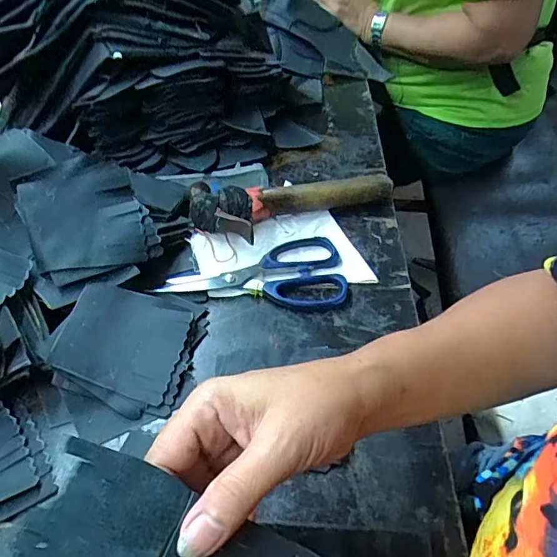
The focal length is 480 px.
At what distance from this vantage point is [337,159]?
23.64 inches

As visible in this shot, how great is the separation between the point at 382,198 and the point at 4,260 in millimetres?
374

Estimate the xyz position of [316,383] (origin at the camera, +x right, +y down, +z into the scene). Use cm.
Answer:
(1.9, 5.4, 24.4)

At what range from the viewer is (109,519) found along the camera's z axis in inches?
8.26

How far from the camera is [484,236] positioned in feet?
2.685

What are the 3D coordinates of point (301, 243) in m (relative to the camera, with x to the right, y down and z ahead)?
(0.024, -0.035, 0.490)

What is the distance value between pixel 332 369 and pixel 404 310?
0.210 meters

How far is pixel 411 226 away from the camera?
4.676ft

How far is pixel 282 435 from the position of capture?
0.224 metres

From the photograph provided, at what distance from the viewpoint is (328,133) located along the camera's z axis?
642 millimetres

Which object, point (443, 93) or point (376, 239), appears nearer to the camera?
point (376, 239)

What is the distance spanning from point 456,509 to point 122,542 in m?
0.234

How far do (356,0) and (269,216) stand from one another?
1.740ft

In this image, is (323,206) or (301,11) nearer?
(323,206)

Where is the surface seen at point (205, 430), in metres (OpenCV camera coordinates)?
(-0.036, 0.075, 0.237)

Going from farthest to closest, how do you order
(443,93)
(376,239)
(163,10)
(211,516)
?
(443,93), (163,10), (376,239), (211,516)

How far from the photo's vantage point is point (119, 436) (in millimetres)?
376

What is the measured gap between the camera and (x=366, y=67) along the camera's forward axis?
728 mm

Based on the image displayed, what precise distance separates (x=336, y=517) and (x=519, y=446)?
8.26 inches

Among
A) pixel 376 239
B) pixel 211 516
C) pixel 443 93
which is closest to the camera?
pixel 211 516

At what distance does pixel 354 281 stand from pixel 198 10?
0.389 metres

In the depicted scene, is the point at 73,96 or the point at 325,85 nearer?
the point at 73,96

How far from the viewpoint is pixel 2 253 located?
16.07 inches
